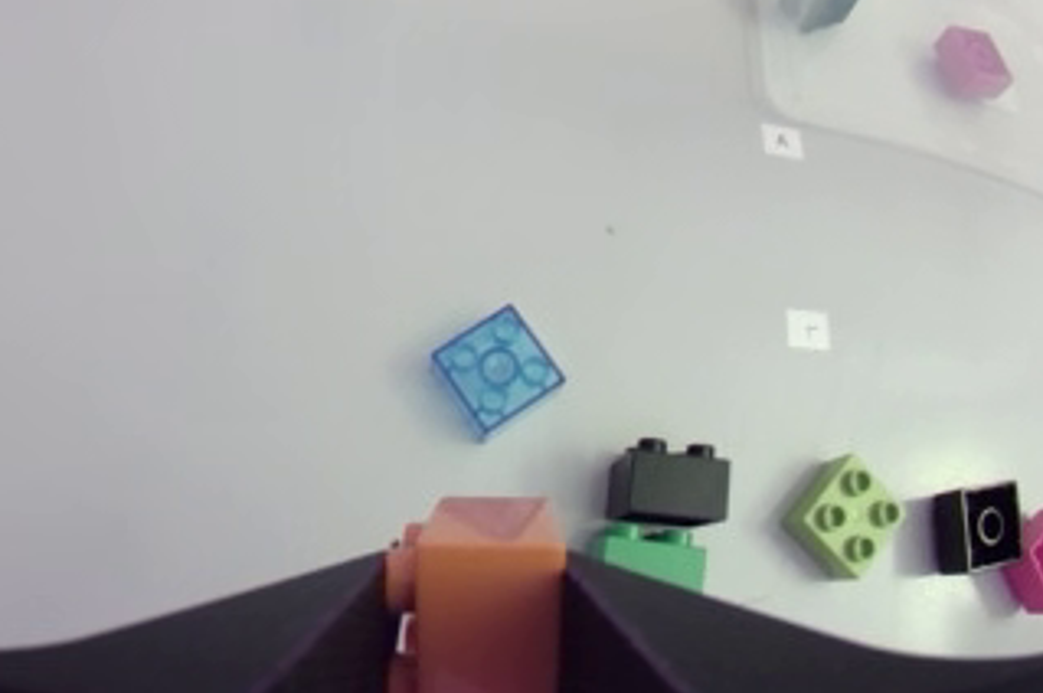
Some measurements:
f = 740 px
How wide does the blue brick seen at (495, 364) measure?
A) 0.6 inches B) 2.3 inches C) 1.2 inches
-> C
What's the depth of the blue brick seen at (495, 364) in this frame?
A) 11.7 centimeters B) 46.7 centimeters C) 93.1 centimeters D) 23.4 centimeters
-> D
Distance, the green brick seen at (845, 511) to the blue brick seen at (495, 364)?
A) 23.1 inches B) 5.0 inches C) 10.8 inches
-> B
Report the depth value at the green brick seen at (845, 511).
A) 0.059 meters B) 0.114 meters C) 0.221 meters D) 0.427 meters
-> C
